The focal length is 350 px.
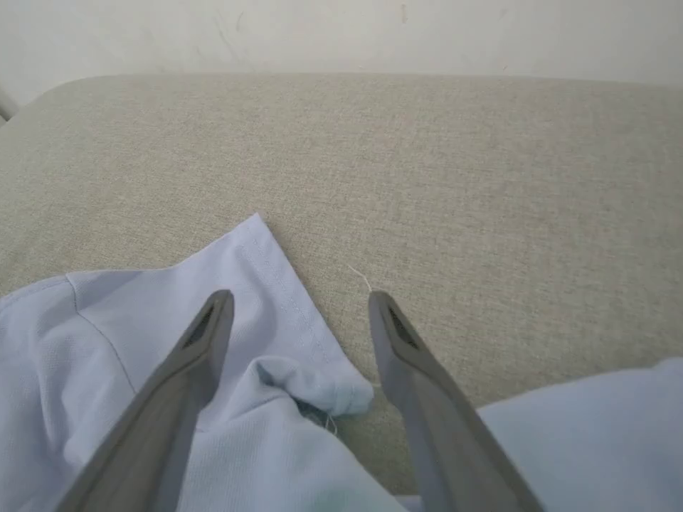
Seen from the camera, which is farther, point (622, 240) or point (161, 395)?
point (622, 240)

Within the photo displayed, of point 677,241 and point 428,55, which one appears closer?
point 677,241

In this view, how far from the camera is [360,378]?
16.2 centimetres

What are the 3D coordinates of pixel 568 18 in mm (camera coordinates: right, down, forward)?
(224, -236, 359)

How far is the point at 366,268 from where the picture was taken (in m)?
0.20

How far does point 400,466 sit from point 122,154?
327mm

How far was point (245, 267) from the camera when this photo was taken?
7.92 inches

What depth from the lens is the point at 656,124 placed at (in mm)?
252

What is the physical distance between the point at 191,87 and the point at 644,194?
16.07 inches

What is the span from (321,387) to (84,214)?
0.801 ft

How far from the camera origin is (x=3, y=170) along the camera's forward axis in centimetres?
32.8

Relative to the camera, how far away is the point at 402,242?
209 mm

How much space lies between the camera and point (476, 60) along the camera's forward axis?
0.42m

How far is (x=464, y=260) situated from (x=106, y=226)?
25.0 cm

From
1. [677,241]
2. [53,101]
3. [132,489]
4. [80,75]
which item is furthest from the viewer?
[80,75]

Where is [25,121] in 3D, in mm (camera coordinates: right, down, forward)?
(-403, -173, 397)

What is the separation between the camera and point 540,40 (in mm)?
382

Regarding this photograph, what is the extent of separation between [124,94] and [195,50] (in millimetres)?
181

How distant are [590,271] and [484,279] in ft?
0.17

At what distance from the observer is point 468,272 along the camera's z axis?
0.19 m

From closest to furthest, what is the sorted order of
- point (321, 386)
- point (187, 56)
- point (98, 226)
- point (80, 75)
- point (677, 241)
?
point (321, 386)
point (677, 241)
point (98, 226)
point (187, 56)
point (80, 75)

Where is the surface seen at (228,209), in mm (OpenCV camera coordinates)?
(-79, -32, 239)
